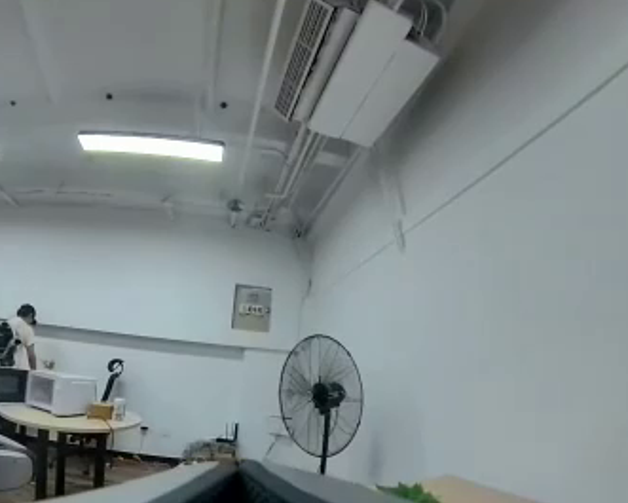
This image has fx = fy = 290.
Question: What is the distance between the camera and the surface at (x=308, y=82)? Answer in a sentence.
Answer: The distance between the lens and the surface at (x=308, y=82) is 1.86 meters.

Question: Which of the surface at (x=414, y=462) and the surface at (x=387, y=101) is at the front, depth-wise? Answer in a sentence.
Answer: When the surface at (x=414, y=462) and the surface at (x=387, y=101) are compared by distance to the camera, the closer is the surface at (x=414, y=462).

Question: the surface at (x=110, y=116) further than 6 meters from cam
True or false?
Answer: False.

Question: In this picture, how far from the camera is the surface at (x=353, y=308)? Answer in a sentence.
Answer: The range from the camera to the surface at (x=353, y=308) is 2.49 meters.

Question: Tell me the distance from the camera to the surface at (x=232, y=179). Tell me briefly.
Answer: The surface at (x=232, y=179) sits 3.15 meters from the camera.

